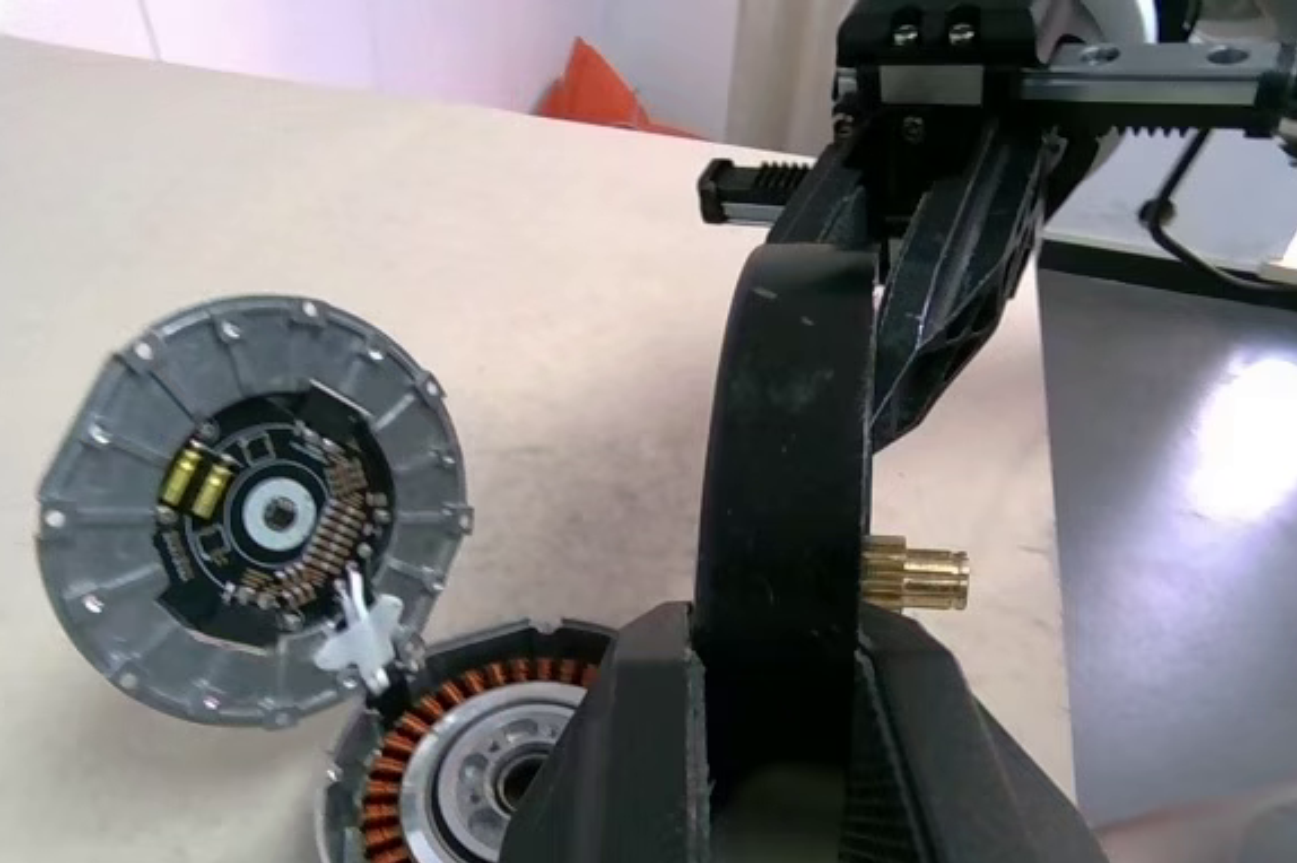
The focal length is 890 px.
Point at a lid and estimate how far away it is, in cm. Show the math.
Pixel: (256, 518)
Edge pixels: (158, 710), (354, 318)
Apparent size = √((354 − 158)² + (710 − 318)²) = 438 px
Actual size ≈ 8.8 cm
Depth = focal length × actual size / apparent size = 890 × 8.8 / 438 = 17.9 cm
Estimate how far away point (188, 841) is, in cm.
21.0
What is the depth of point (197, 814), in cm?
21.5
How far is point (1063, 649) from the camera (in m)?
0.274
